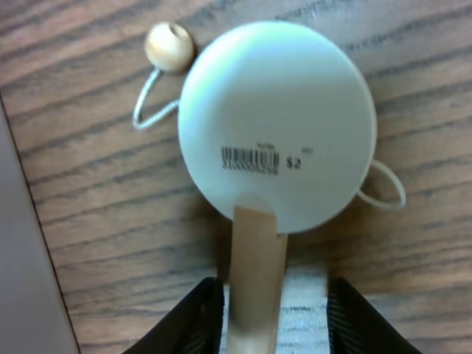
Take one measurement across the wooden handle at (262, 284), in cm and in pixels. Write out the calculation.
Actual size ≈ 1.4 cm
Edge pixels: (230, 282), (282, 286)
Size in pixels = √((282 - 230)² + (286 - 282)²) = 52 px
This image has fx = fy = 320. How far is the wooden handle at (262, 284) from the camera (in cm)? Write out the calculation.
Depth = focal length · actual size / size in pixels = 320 · 1.4 / 52 = 8.6 cm
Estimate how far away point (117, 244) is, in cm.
10.4
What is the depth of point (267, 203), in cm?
8.0
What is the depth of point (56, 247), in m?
0.106
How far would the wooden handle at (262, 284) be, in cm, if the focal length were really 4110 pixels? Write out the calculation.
Depth = focal length · actual size / size in pixels = 4110 · 1.4 / 52 = 110.7 cm
